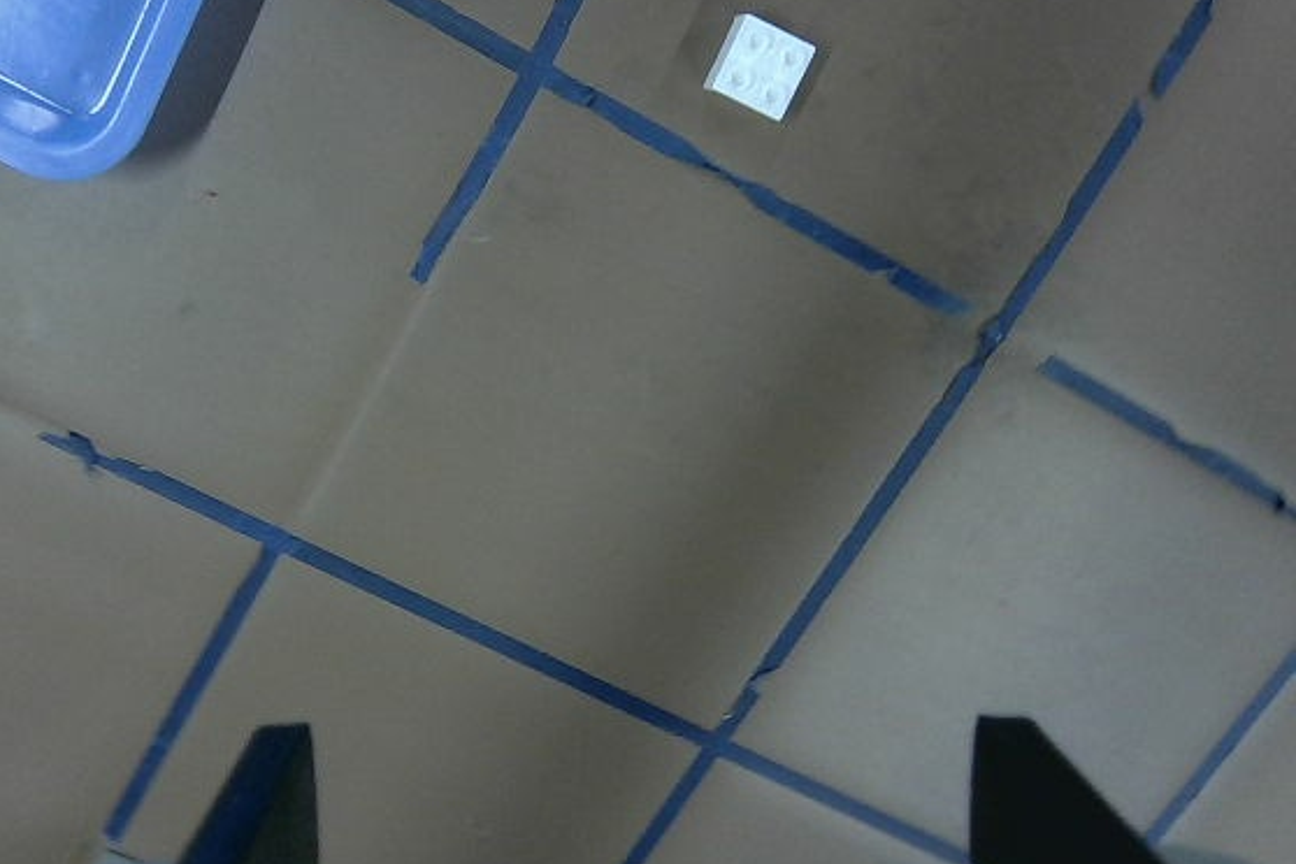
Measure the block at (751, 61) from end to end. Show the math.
Real span ≈ 3.4 cm
Endpoints: (723, 48), (798, 84)
Span in the image = √((798 - 723)² + (84 - 48)²) = 83 px
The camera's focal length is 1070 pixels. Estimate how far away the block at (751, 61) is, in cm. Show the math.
Distance from the camera = focal length · real span / span in the image = 1070 · 3.4 / 83 = 43.8 cm
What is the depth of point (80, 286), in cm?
46.1
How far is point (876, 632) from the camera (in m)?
0.528
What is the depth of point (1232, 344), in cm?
49.8
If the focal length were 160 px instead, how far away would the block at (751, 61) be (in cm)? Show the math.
Distance from the camera = focal length · real span / span in the image = 160 · 3.4 / 83 = 6.6 cm
